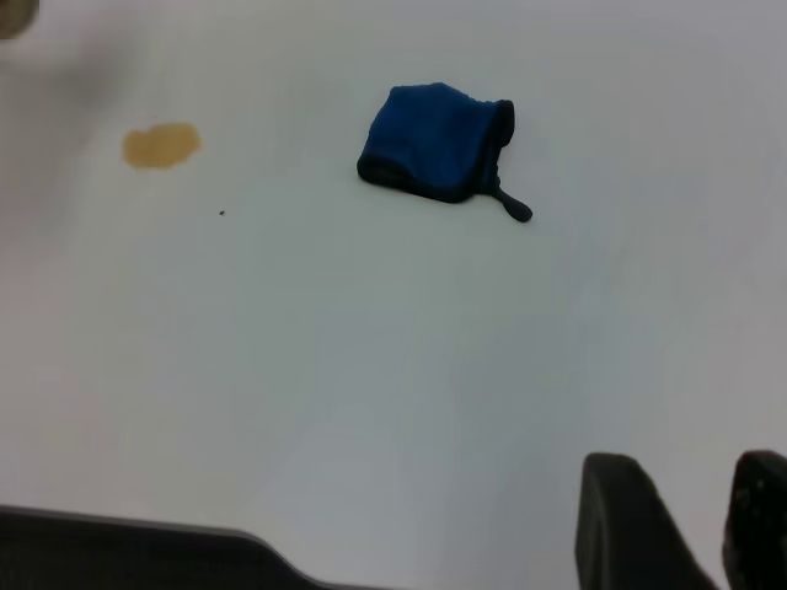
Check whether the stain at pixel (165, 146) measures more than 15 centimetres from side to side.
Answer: No
